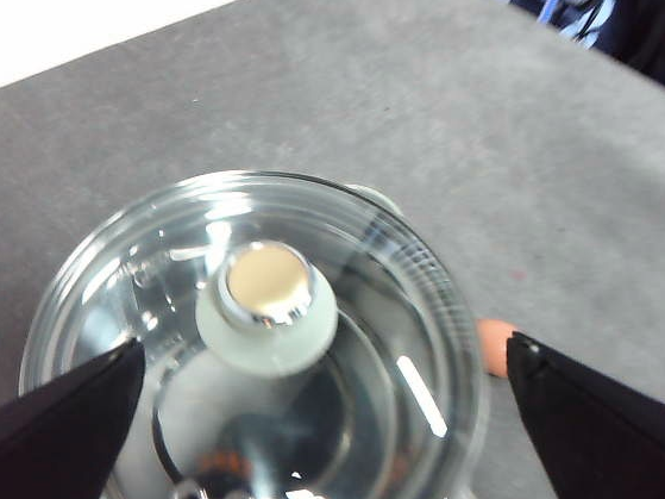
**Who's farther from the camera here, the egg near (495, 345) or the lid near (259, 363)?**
The egg

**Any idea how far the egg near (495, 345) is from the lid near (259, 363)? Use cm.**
25.0 cm

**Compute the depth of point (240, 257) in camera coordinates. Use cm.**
26.1 cm

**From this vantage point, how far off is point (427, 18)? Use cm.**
81.0 cm

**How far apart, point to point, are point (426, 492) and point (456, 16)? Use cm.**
73.4 cm

